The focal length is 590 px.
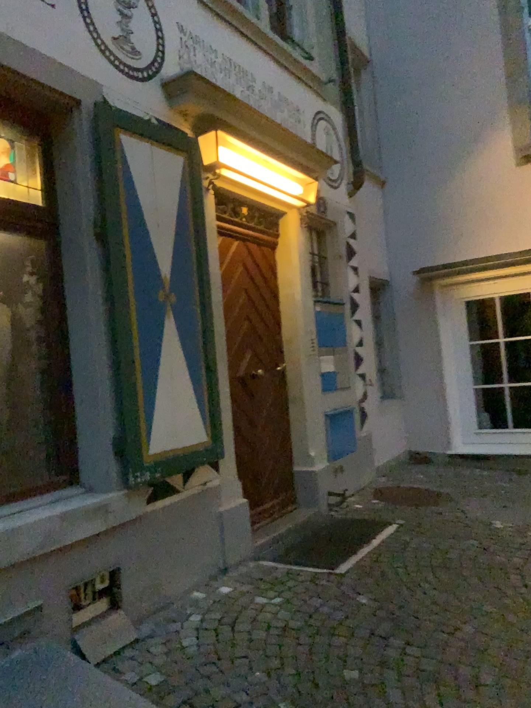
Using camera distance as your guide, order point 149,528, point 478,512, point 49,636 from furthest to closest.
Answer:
point 478,512 > point 149,528 > point 49,636

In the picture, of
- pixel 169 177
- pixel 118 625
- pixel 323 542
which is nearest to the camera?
pixel 118 625

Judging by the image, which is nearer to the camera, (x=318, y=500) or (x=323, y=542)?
(x=323, y=542)

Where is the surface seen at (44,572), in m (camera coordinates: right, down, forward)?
(-0.92, 0.94, 2.45)

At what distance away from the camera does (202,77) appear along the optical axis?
3.67 metres

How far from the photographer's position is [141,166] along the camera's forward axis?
3.11 m

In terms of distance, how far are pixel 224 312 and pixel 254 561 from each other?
64.1 inches

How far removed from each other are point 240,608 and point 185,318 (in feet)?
5.12

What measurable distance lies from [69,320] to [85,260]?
1.04 ft

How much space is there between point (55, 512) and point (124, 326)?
0.93 m

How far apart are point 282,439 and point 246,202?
1.87 m

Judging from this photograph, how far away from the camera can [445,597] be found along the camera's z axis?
10.1 feet

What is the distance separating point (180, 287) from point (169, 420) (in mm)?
737

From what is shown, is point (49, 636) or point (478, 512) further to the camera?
point (478, 512)

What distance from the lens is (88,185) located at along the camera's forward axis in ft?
9.51

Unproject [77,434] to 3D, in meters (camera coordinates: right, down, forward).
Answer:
(-0.92, 0.43, 2.89)

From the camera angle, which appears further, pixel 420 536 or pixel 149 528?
pixel 420 536

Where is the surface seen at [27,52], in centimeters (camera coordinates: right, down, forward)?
(-105, -130, 261)

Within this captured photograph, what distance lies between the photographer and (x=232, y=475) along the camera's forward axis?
369cm

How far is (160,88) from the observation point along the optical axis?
11.0 feet

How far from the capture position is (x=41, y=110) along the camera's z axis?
9.47 ft

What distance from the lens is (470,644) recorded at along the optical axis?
2645mm

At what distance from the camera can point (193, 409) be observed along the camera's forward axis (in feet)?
10.8
